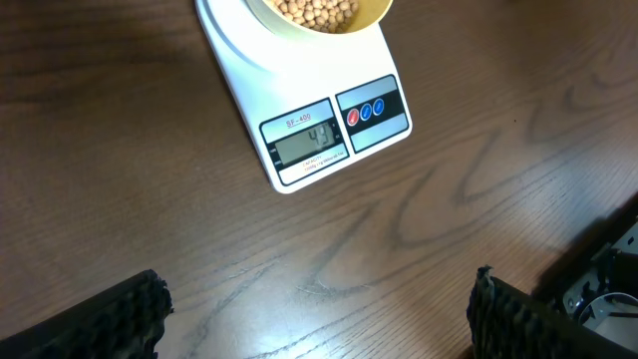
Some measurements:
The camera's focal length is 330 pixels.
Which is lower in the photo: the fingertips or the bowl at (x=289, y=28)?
the fingertips
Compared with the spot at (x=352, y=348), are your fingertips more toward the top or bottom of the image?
top
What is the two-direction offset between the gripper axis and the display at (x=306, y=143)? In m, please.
left by 0.013 meters; down by 0.021 meters
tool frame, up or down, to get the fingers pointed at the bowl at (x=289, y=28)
up
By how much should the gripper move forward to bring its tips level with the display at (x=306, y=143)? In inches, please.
around 7.4 inches
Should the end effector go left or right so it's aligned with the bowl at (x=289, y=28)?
left
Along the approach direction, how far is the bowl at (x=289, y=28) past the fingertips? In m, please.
around 0.164 meters
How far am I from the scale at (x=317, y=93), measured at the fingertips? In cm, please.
around 20.9 centimeters
